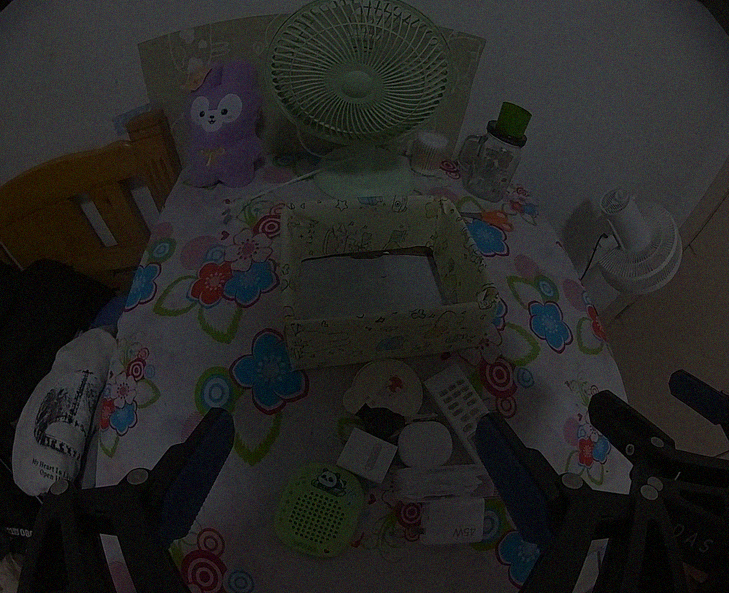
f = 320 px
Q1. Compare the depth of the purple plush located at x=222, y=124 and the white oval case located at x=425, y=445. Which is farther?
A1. The purple plush

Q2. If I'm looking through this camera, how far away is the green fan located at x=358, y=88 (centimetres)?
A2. 28.9 centimetres

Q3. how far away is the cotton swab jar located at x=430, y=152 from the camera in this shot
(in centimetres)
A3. 51.6 centimetres

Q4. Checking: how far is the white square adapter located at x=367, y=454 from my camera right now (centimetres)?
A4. 25.6 centimetres

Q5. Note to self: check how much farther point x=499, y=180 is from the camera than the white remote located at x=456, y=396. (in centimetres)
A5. 18.8 centimetres

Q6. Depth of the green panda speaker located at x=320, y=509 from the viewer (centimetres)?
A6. 23.4 centimetres

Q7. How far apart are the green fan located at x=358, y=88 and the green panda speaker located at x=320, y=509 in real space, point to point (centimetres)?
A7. 42.2 centimetres

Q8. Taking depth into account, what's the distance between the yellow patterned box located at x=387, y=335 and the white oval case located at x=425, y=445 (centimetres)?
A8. 11.5 centimetres

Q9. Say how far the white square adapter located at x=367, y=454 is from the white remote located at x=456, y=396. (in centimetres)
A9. 10.8 centimetres

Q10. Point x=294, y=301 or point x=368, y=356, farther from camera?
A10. Point x=368, y=356

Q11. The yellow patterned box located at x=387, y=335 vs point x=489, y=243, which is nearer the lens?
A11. The yellow patterned box located at x=387, y=335

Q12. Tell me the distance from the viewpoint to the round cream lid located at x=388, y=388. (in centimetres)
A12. 30.9 centimetres

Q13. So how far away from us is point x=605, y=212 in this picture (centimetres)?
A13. 58.4 centimetres

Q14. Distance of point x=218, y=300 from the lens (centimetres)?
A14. 35.9 centimetres

